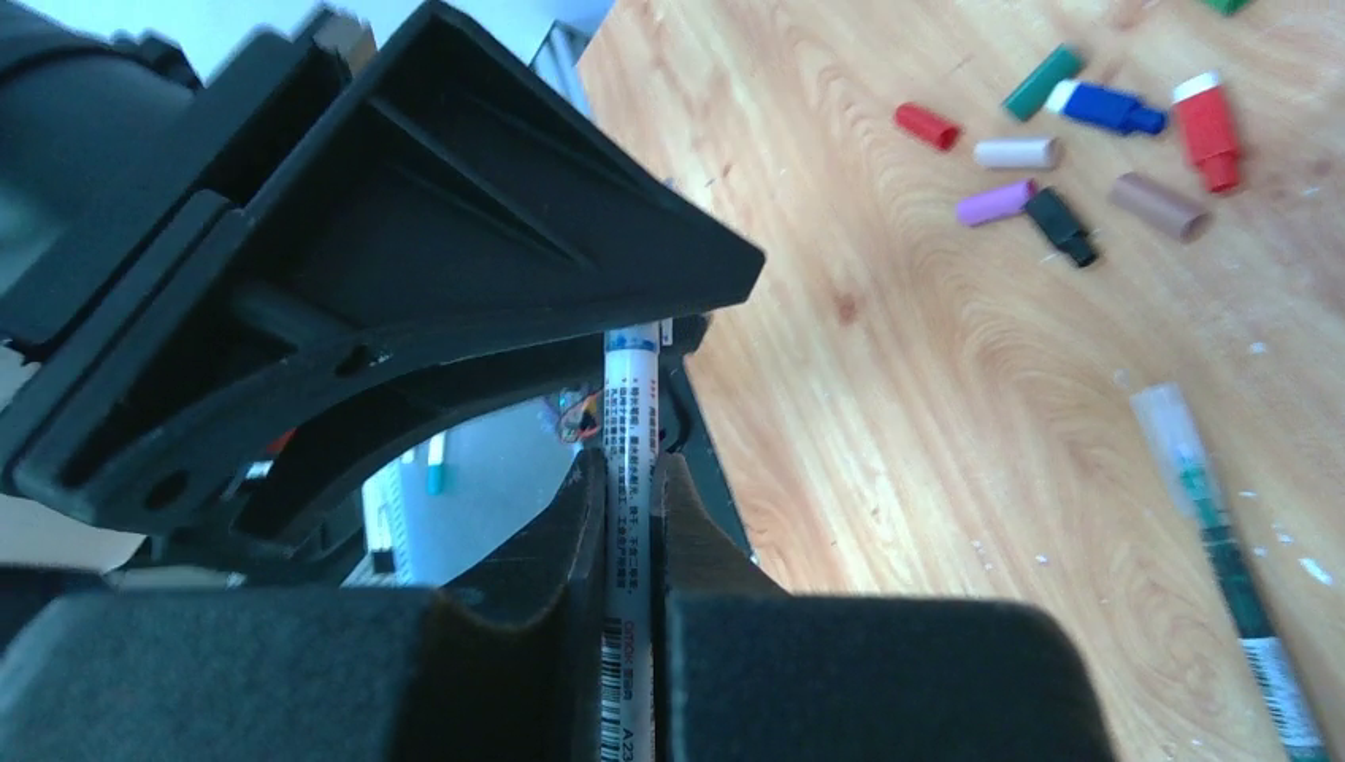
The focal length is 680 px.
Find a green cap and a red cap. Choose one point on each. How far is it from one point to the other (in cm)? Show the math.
Green cap: pixel (1061, 64), depth ≈ 26.7 cm
Red cap: pixel (922, 123), depth ≈ 31.1 cm
Gap across the image ≈ 4.0 cm
Depth gap = 31.1 - 26.7 = 4.4 cm
Total distance = √(gap across the image² + depth gap²) = √(4.0² + 4.4²) = 5.9 cm
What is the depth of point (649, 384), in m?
0.14
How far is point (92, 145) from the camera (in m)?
0.11
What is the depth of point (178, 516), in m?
0.10
